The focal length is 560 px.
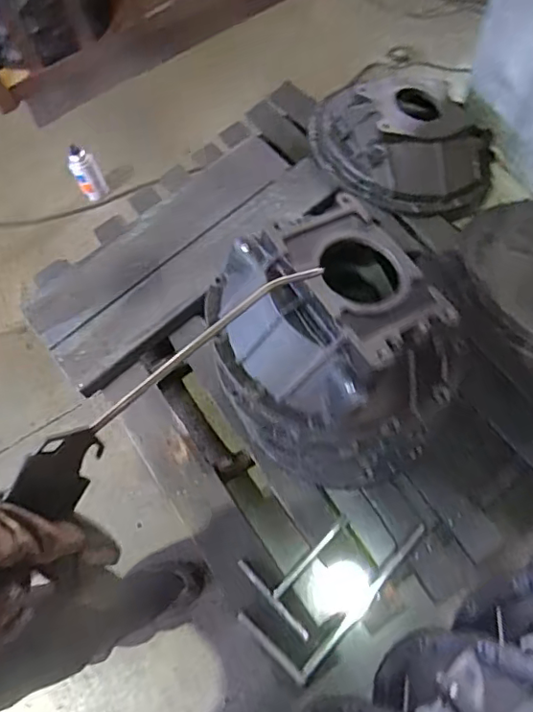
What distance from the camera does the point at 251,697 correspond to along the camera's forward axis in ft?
3.21

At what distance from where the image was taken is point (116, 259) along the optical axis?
125.1 cm

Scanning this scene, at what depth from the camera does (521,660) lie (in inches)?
29.97

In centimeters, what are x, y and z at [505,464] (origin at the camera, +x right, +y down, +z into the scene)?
(46.5, 21.1, 108.7)

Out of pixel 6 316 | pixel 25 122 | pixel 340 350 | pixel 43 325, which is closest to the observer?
pixel 340 350

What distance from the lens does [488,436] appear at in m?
1.09

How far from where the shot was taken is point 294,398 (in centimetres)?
74.3

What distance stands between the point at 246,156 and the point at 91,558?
1.04 metres

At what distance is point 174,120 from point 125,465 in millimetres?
1059

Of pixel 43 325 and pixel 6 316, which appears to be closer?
pixel 43 325

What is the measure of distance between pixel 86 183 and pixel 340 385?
100.7 centimetres

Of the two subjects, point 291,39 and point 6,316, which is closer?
point 6,316

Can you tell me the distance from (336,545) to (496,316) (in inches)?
20.76

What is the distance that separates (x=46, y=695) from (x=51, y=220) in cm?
106.9

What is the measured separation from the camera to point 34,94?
150.7cm

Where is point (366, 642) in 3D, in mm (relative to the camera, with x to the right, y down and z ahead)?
(174, 498, 972)

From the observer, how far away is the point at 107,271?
123.9cm

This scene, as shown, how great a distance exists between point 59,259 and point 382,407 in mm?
908

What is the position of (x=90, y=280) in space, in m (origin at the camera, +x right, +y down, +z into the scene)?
(-0.388, -0.166, 1.234)

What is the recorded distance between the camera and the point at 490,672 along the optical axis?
768 millimetres

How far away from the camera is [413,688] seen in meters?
0.79

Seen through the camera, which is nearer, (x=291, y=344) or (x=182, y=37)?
(x=291, y=344)

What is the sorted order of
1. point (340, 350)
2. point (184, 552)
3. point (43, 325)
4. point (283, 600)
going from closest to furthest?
point (340, 350) < point (283, 600) < point (184, 552) < point (43, 325)
